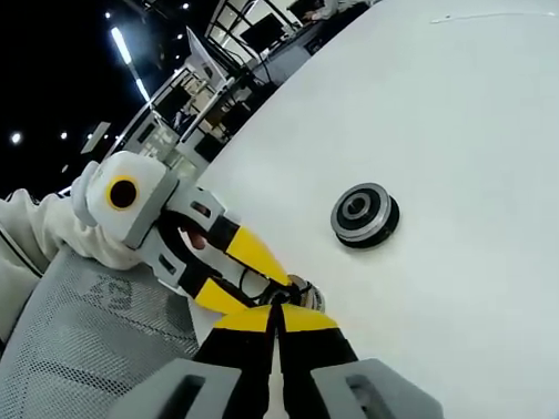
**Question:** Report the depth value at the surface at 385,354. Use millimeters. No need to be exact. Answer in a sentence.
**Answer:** From the viewpoint of this photo, the surface at 385,354 is 92 mm away.

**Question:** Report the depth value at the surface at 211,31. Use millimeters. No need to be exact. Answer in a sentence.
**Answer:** From the viewpoint of this photo, the surface at 211,31 is 4273 mm away.

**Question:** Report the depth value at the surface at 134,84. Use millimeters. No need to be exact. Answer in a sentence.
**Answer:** From the viewpoint of this photo, the surface at 134,84 is 3972 mm away.

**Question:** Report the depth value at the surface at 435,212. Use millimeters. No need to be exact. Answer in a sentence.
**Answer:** From the viewpoint of this photo, the surface at 435,212 is 118 mm away.

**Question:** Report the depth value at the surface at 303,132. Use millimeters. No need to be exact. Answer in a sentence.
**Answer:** From the viewpoint of this photo, the surface at 303,132 is 312 mm away.

